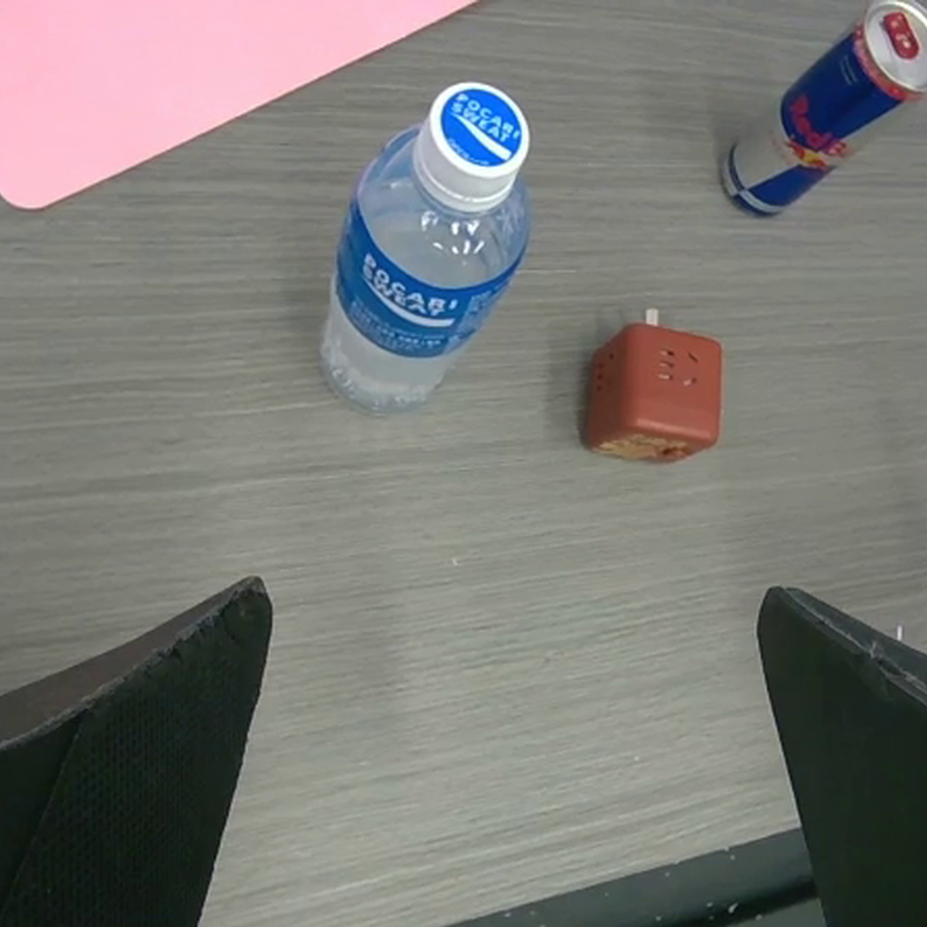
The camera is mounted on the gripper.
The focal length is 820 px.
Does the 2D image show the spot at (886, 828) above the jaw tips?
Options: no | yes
no
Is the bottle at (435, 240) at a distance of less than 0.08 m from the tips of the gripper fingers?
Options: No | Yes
No
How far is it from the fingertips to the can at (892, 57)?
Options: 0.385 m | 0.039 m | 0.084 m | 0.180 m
0.385 m
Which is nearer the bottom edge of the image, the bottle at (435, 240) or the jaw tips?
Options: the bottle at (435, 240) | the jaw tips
the jaw tips
